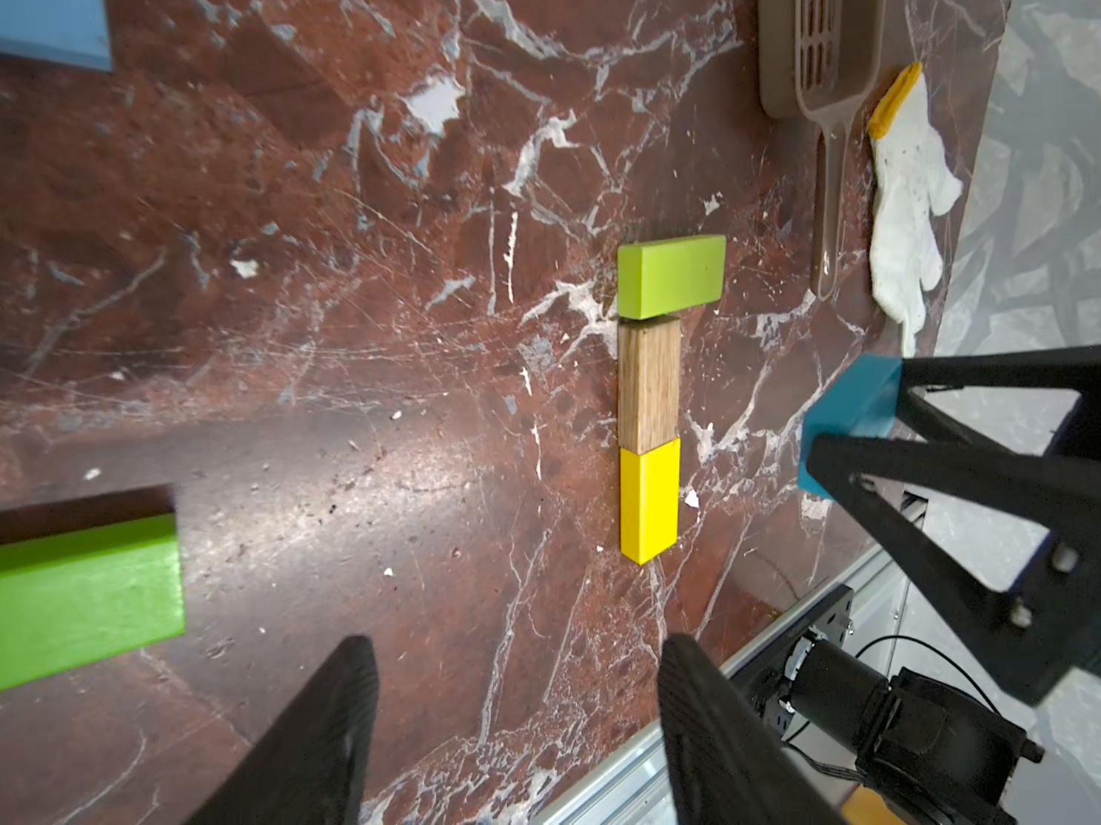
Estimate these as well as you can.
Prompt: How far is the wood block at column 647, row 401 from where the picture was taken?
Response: Roughly 23.7 centimetres from the viewpoint.

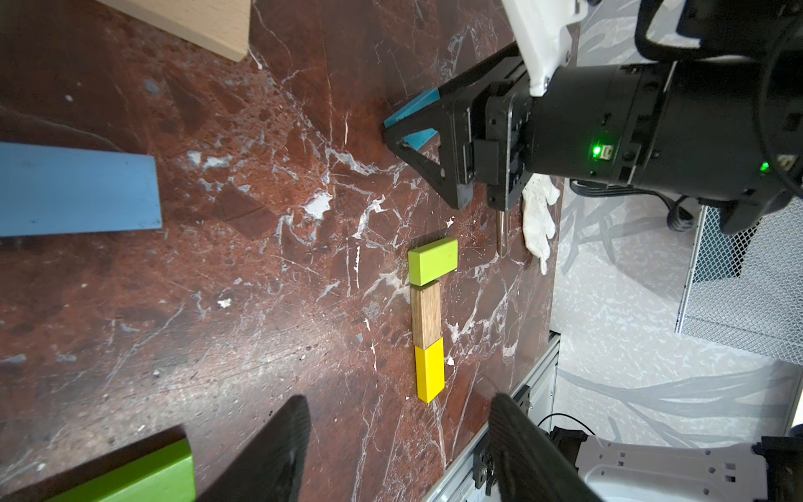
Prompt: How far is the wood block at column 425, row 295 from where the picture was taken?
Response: Roughly 26.5 centimetres from the viewpoint.

